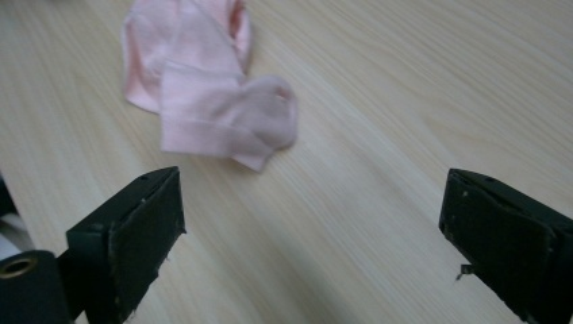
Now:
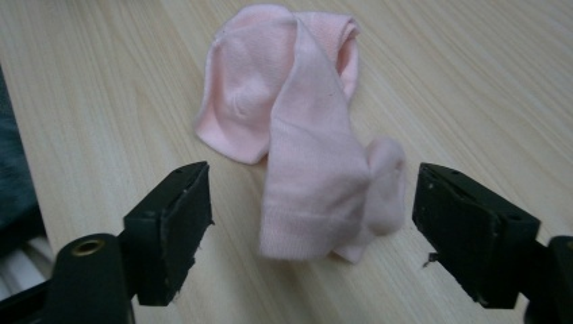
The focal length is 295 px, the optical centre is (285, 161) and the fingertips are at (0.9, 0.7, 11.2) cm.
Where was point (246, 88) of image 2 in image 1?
[157, 53]
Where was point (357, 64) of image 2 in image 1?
[249, 28]
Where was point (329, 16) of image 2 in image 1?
out of view
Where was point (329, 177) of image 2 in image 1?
[207, 91]
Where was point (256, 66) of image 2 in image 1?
[160, 34]
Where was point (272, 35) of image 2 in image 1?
[166, 7]
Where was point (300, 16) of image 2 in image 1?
out of view
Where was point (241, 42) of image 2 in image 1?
[145, 17]
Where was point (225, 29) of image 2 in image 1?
[131, 9]
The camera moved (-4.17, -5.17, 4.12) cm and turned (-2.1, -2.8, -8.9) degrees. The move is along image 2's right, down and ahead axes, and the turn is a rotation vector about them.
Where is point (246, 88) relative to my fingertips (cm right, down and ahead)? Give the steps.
In image 1: (157, 53)
Lens distortion: small
With the camera's turn undone = (157, 53) rotated by (2.1, 2.8, 8.9) degrees = (191, 25)
Shift in y = 25 − 88 = -63 px
Pixels from centre = 25 − 161 = -136 px
Depth = (focal length × move down − pixels from centre × move ahead) / shift = (295 × (-5.17) − (-136) × 4.12) / (-63) = (-1525.15 − (-560.32)) / (-63) = -964.83 / (-63) = 15.3 cm
Right of the camera = (x − centre x) × depth / focal length = (246 − 285) × 15.3 / 295 = -2.0 cm
Down from the camera = (y − centre y) × depth / focal length = (88 − 161) × 15.3 / 295 = -3.8 cm
From the fingertips = (right, down, depth) − fingertips = (-2.0, -3.8, 15.3) − (0.9, 0.7, 11.2) = (-2.9, -4.5, 4.1) cm
Between the fingers? no
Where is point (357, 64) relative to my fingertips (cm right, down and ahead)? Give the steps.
In image 1: (249, 28)
Lens distortion: small
With the camera's turn undone = (249, 28) rotated by (2.1, 2.8, 8.9) degrees = (285, 12)
Shift in x = 285 − 357 = -72 px
Pixels from centre = 285 − 285 = 0 px
Depth = (focal length × move right − pixels from centre × move ahead) / shift = (295 × (-4.17) − 0 × 4.12) / (-72) = (-1230.15 − 0) / (-72) = -1230.15 / (-72) = 17.1 cm
Right of the camera = (x − centre x) × depth / focal length = (357 − 285) × 17.1 / 295 = 4.2 cm
Down from the camera = (y − centre y) × depth / focal length = (64 − 161) × 17.1 / 295 = -5.6 cm
From the fingertips = (right, down, depth) − fingertips = (4.2, -5.6, 17.1) − (0.9, 0.7, 11.2) = (3.3, -6.3, 5.9) cm
Between the fingers? no
